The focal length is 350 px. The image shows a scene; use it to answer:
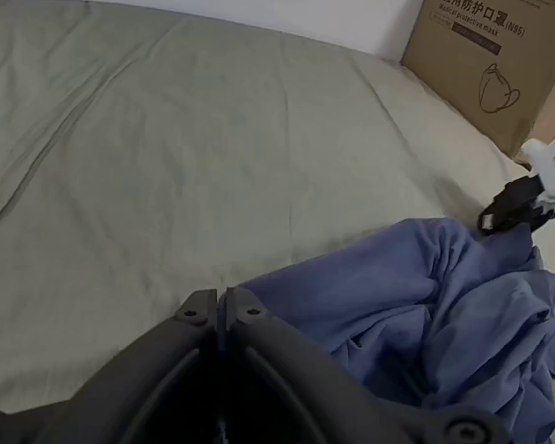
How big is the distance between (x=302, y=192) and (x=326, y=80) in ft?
1.399

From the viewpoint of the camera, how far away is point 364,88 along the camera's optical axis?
753 mm

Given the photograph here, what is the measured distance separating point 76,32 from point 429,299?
72.7 cm

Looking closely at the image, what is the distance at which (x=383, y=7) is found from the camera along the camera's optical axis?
1.007m

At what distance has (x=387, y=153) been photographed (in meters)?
0.531

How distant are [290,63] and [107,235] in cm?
61.8

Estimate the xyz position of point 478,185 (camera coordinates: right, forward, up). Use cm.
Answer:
(34.8, 55.7, 4.6)

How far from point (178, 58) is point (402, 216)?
46.8 cm

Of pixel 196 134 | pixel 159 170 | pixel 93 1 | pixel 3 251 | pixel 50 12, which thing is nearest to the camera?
pixel 3 251

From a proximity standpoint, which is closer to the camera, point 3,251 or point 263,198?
point 3,251

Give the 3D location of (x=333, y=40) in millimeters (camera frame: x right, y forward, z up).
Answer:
(202, 1055, 583)

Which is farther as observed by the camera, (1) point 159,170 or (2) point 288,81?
(2) point 288,81

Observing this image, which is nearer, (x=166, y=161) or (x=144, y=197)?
(x=144, y=197)

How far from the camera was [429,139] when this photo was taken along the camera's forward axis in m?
0.639

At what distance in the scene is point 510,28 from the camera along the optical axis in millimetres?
715

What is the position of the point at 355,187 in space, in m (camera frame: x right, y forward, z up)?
(0.096, 0.430, 0.040)

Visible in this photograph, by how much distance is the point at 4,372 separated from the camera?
0.162 m

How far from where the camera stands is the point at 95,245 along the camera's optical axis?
0.254m

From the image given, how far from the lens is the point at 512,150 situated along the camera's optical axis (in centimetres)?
76.1

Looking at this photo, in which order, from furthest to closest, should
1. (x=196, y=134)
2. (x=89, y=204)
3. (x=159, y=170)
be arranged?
(x=196, y=134) > (x=159, y=170) > (x=89, y=204)

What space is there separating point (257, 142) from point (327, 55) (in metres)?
0.587

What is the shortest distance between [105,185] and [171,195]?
0.208 ft

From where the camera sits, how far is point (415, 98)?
831 mm
